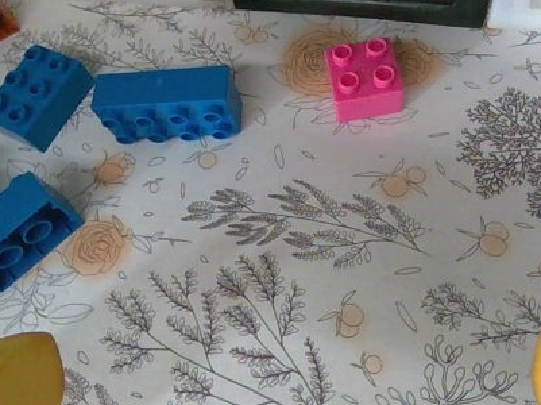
### Before the grasp: does the pink brick fit within a 2 centimetres grip aperture? Write 1 for yes and 0 for no.
0

### Tell me the distance from the viewpoint to the pink brick.
24.2 centimetres or so.

